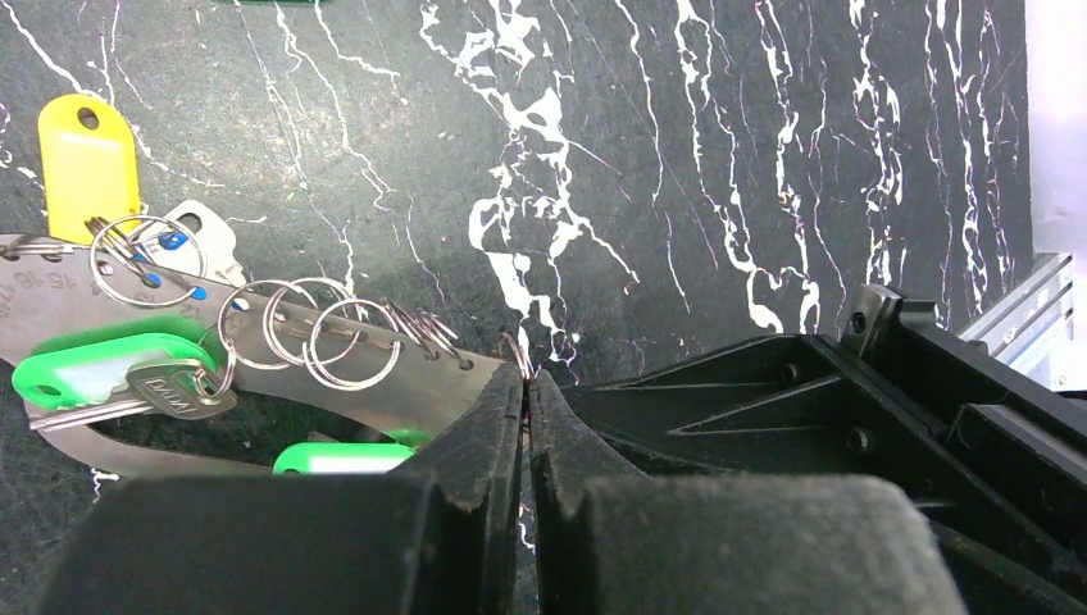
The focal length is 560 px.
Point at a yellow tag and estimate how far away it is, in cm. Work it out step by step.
Position in the image: (89, 147)
Edge pixels: (82, 96), (94, 215)
Size in the image = sqrt((94 - 82)^2 + (215 - 96)^2) = 120 px
True size ≈ 3.3 cm
Distance = focal length * true size / size in the image = 560 * 3.3 / 120 = 15.4 cm
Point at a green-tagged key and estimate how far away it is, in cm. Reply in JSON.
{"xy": [62, 378], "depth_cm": 15.5}
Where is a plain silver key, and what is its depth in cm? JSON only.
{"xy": [164, 391], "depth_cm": 16.6}
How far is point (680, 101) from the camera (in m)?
0.268
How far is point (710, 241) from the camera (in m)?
0.288
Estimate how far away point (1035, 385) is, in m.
0.119
